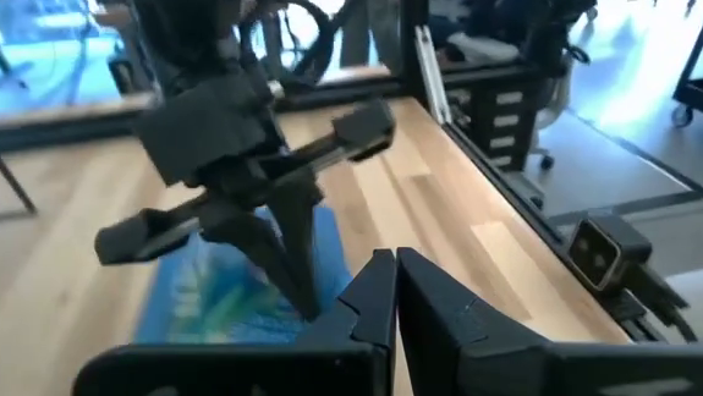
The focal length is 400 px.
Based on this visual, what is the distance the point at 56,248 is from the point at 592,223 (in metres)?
0.487

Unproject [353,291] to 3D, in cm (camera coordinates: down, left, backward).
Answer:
(1.8, 0.0, -7.8)

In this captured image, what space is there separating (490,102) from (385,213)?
0.396 meters

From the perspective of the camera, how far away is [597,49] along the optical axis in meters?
3.453

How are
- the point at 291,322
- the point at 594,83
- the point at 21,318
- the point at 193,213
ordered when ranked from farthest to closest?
the point at 594,83
the point at 21,318
the point at 291,322
the point at 193,213

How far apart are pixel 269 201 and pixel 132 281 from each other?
207mm

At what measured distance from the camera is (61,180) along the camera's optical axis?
502mm

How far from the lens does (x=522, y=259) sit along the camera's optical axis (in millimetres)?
343

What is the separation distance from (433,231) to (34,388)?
331 mm

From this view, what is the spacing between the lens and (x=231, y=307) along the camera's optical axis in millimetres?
311

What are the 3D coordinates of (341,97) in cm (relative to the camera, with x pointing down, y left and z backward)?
(-16.4, 1.6, -64.5)

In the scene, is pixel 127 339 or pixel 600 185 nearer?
pixel 127 339

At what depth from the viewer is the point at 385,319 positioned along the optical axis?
6.6 centimetres

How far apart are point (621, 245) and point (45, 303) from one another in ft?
1.500

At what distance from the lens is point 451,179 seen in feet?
1.488

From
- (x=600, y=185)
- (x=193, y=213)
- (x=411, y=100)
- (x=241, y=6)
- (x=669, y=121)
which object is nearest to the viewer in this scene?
(x=241, y=6)

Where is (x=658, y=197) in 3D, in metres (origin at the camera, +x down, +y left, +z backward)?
(-0.003, -1.370, -1.730)

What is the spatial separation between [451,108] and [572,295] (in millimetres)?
443

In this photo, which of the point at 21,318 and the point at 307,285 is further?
the point at 21,318

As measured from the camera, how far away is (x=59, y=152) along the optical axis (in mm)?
566

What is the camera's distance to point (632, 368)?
1.38 inches

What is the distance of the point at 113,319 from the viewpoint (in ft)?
1.040

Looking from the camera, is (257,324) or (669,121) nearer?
(257,324)
